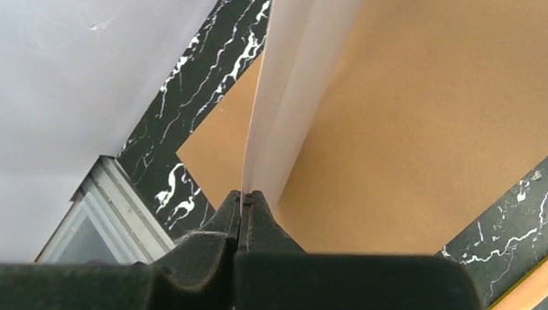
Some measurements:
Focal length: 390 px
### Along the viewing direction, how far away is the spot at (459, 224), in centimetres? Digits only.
35.7

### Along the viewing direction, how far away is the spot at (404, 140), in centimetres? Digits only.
39.2

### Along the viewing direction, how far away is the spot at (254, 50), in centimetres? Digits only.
50.2

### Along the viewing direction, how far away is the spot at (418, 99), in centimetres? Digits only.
39.3

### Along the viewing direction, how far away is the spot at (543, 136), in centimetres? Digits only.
33.9

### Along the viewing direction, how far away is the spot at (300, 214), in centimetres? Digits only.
43.0

